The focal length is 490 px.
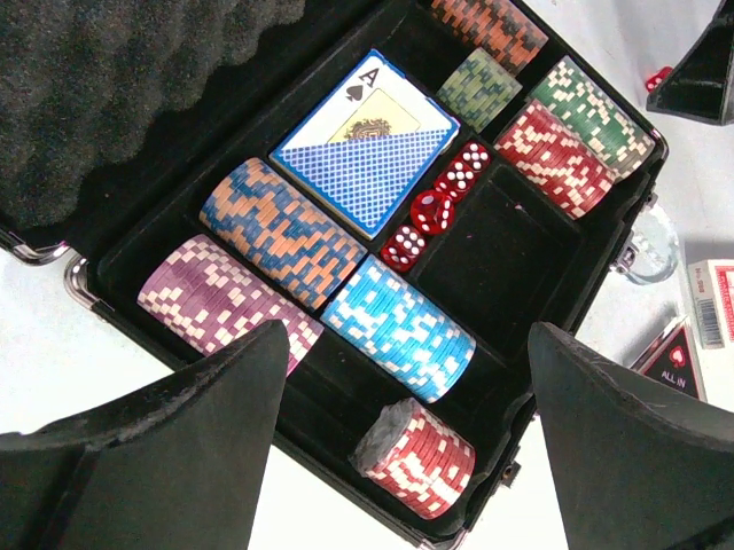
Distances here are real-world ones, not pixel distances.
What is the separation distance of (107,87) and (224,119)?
51mm

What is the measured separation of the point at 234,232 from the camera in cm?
22.0

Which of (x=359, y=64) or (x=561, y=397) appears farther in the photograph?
(x=359, y=64)

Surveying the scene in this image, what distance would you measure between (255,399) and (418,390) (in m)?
0.12

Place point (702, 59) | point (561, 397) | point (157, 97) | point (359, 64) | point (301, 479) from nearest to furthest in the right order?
point (561, 397), point (157, 97), point (301, 479), point (359, 64), point (702, 59)

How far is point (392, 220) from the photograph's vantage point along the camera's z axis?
0.26 meters

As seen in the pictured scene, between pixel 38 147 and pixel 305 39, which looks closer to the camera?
pixel 38 147

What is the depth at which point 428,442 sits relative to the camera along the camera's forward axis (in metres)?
0.21

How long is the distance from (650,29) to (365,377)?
1.262ft

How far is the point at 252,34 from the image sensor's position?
233 millimetres

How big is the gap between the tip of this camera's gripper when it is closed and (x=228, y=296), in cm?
8.7

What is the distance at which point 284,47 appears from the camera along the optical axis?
24.6cm

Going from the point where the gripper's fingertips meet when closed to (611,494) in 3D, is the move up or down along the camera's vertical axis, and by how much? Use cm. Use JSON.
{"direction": "down", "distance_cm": 2.2}

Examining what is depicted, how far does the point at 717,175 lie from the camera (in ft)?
1.25

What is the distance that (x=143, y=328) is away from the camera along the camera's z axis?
0.21 metres

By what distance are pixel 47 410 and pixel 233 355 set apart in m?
0.15

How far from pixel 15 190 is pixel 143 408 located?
13.8cm

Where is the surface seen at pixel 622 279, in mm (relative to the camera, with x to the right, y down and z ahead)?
(178, 3, 327)

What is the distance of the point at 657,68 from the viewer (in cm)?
38.7

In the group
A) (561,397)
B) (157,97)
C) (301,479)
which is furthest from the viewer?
(301,479)

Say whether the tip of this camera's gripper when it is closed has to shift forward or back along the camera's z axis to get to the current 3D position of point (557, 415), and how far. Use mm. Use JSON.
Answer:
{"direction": "back", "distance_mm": 33}

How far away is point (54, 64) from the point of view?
169 mm

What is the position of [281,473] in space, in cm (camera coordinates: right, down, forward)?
(-4.0, 9.6, 24.0)

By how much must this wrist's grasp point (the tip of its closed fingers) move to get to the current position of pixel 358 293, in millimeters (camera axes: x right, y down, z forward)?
(-15, -10, 71)

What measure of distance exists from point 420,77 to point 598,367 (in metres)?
0.23

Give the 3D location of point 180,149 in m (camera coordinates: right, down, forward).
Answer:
(-0.080, -0.054, 0.220)

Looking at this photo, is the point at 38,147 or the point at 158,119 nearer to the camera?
the point at 38,147
